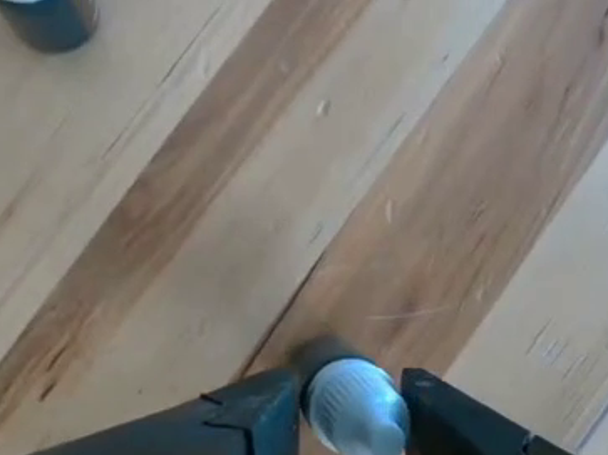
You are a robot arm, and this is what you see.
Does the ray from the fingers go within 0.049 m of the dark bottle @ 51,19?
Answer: no
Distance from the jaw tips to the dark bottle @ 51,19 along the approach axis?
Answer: 2.2 cm
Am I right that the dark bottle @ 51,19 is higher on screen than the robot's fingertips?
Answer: yes
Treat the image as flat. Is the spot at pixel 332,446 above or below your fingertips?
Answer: below
